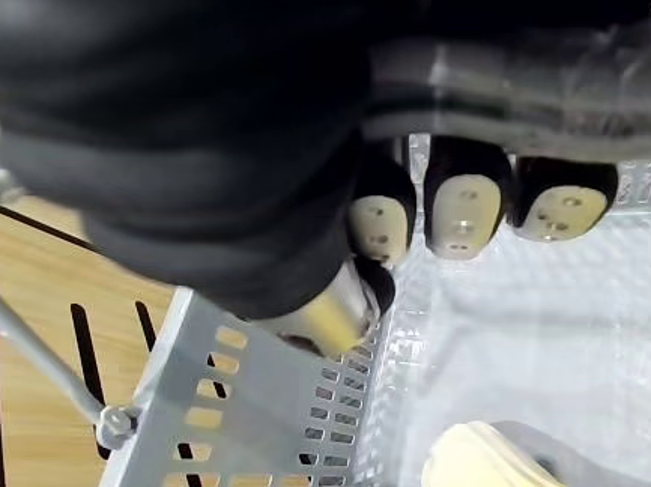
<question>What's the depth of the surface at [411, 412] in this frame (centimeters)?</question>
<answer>35.6</answer>
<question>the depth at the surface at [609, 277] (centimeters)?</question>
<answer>32.4</answer>
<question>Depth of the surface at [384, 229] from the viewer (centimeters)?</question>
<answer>9.5</answer>
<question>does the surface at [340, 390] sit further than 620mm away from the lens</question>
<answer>Nope.</answer>
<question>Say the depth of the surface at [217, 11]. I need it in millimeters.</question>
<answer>47</answer>
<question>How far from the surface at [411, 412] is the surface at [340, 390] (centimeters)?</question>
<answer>6.5</answer>
